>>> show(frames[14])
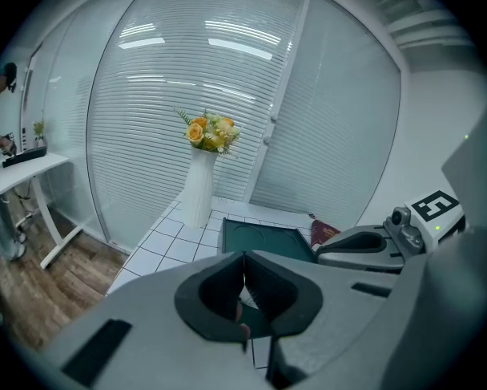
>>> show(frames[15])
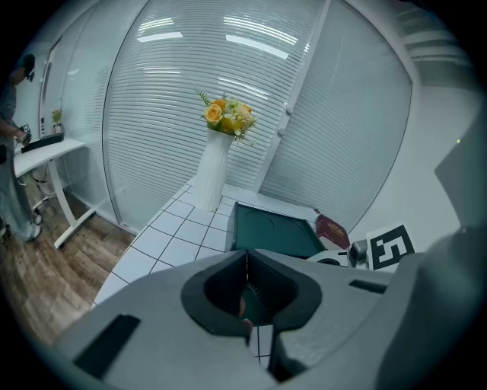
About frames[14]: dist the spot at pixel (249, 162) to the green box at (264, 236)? My estimate is 38.0 cm.
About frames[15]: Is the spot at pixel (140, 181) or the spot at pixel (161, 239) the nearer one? The spot at pixel (161, 239) is nearer the lens.
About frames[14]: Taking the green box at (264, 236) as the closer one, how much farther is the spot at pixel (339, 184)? Estimated 36.7 cm.
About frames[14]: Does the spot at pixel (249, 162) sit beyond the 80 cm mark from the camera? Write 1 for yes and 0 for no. 0
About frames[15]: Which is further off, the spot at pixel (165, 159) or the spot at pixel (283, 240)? The spot at pixel (165, 159) sits farther back.
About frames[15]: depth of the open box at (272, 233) Depth: 26.8 cm.
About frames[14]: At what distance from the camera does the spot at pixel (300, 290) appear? Depth: 4.7 cm.
